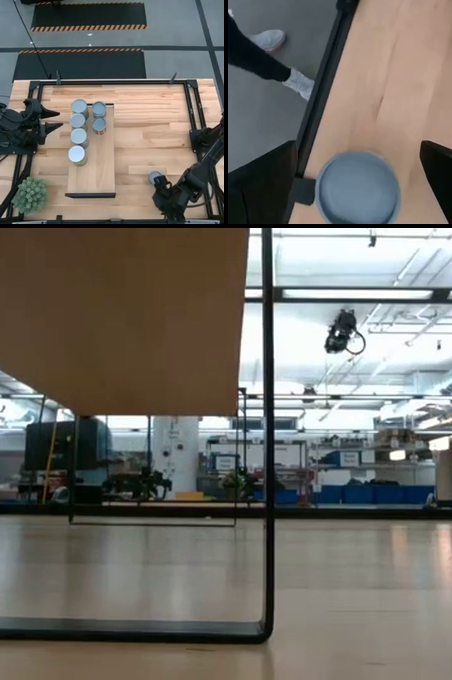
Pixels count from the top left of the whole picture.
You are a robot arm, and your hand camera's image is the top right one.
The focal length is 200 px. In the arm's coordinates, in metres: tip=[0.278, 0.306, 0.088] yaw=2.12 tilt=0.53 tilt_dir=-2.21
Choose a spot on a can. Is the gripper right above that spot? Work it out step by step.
Can: at (359, 186)
Spot straight below the gripper: (373, 144)
Offset right in the picture ≈ -0.007 m
Offset up in the picture ≈ -0.029 m
Picture right, in the arm's axes = (cos(yaw), sin(yaw)) = (cos(2.12), sin(2.12)) = (-0.522, 0.853)
Picture up, in the arm's axes = (-sin(yaw), cos(yaw)) = (-0.853, -0.522)
Move = offset right × picture right + offset up × picture up = -0.007 × (-0.522, 0.853) + (-0.029) × (-0.853, -0.522) = (0.028, 0.009) m
Goal = tip + move = (0.278, 0.306) + (0.028, 0.009) = (0.306, 0.315) m
Length of the move = √(0.028² + 0.009²) = 0.029 m
Lined up (within 0.02 m)? 0.029 ≥ 0.02, so no
